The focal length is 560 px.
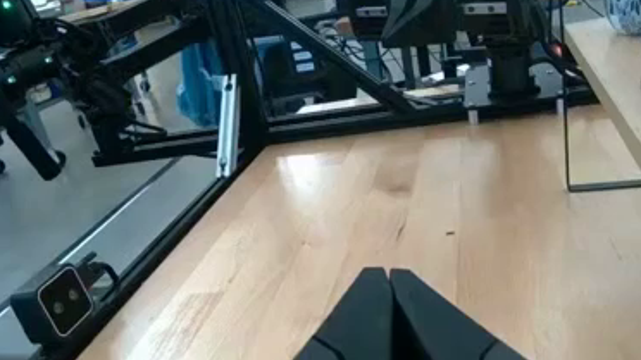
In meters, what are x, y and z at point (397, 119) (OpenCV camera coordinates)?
(0.104, -0.081, 0.756)

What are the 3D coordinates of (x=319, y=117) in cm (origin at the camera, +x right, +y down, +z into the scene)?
(-0.1, -9.1, 82.7)

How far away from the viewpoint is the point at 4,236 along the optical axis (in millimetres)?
3121

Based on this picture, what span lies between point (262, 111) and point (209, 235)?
28.2 cm

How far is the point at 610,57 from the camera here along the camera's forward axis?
12.78 inches

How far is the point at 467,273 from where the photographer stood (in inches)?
16.15

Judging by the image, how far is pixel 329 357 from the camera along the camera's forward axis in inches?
2.71

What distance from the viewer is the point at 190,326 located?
0.426 meters

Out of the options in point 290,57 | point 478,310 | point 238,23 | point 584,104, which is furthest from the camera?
point 290,57

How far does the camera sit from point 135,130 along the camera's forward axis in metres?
0.906

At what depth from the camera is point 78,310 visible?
1.449 ft

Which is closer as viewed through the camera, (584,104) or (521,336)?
(521,336)

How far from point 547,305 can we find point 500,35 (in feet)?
0.930

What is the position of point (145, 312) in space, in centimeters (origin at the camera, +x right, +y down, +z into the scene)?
(-14.4, 10.9, 46.1)

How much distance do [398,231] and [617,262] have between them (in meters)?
0.178

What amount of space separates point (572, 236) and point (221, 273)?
0.962 feet

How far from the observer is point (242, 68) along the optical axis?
30.62 inches

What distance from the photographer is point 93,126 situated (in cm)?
88.1

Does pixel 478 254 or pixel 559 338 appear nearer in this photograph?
pixel 559 338

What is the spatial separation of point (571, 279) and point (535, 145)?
10.08 inches

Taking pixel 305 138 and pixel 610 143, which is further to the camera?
pixel 305 138

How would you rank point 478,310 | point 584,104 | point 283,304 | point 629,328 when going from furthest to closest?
point 584,104, point 283,304, point 478,310, point 629,328

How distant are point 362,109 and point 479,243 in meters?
0.389
